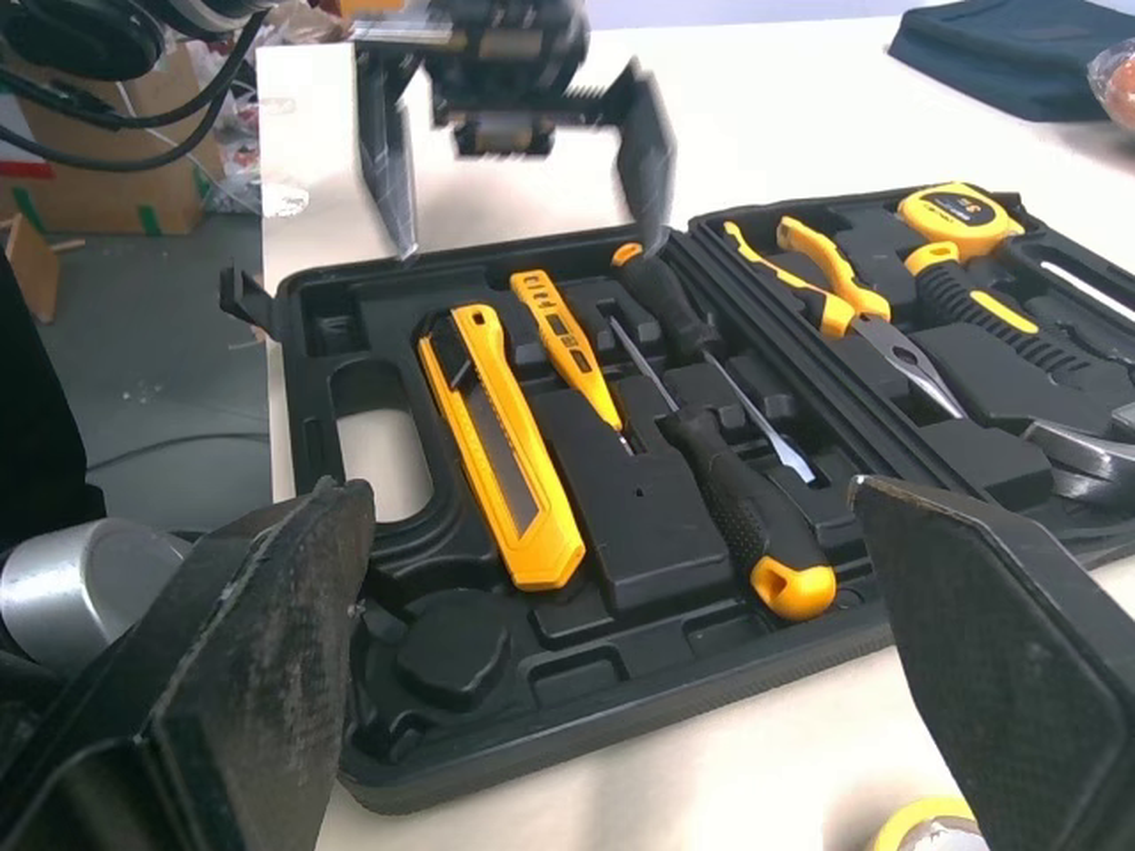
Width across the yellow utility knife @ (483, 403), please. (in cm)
About 2.7 cm
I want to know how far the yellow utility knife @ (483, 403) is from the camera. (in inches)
About 10.0 in
